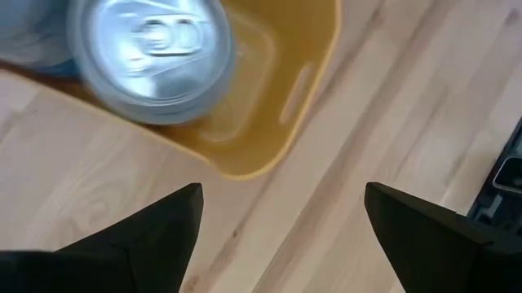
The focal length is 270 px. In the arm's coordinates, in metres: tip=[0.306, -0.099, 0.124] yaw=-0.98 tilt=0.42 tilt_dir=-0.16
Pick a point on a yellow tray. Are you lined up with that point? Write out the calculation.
Yellow tray: at (240, 138)
Going straight down, the gripper lands at: (232, 163)
Gap right in the image ~ 0.006 m
Gap up in the image ~ 0.021 m
Image right, in the arm's axes = (cos(yaw), sin(yaw)) = (cos(-0.98), sin(-0.98)) = (0.557, -0.830)
Image up, in the arm's axes = (-sin(yaw), cos(yaw)) = (0.830, 0.557)
Move = gap right * image right + gap up * image up = 0.006 * (0.557, -0.830) + 0.021 * (0.830, 0.557) = (0.021, 0.007) m
Goal = tip + move = (0.306, -0.099) + (0.021, 0.007) = (0.327, -0.092) m
Length of the move = sqrt(0.021**2 + 0.007**2) = 0.022 m
Lined up (within 0.02 m)? 0.022 >= 0.02, so no
